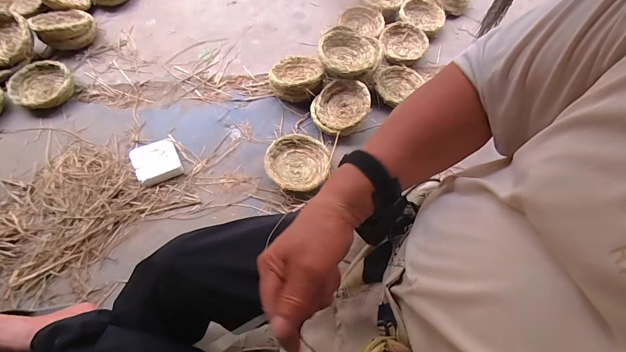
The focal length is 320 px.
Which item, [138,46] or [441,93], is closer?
[441,93]

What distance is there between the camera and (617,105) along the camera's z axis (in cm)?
20.0

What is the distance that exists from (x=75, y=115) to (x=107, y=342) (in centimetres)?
84.5

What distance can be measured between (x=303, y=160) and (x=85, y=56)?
37.15 inches

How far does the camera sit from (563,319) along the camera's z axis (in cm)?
21.0

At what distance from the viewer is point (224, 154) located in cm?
102.7

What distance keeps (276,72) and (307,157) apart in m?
0.353

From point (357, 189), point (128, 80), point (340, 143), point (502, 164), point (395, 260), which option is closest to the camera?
point (357, 189)

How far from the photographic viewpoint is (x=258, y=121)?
1.113 meters

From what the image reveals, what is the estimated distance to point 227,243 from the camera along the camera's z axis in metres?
0.438

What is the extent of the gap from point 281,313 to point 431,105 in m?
0.260

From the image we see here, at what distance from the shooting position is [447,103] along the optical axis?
1.134 feet

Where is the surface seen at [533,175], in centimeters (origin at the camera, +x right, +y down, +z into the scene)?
(16.4, 0.0, 23.9)

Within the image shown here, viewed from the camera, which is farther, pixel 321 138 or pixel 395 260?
pixel 321 138

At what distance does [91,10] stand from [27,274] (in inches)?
43.06

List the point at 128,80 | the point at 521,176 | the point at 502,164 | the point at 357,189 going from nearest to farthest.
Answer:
the point at 521,176 < the point at 357,189 < the point at 502,164 < the point at 128,80

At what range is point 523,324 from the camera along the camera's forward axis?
0.724 ft

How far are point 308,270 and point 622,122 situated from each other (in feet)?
0.784

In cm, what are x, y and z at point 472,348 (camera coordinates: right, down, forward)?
(11.6, 12.6, 23.3)

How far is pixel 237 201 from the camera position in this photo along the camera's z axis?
0.940m

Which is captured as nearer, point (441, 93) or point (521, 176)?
point (521, 176)

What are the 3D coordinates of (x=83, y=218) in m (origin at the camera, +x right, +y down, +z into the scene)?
(-0.624, 0.117, 0.873)

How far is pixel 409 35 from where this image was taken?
1266mm
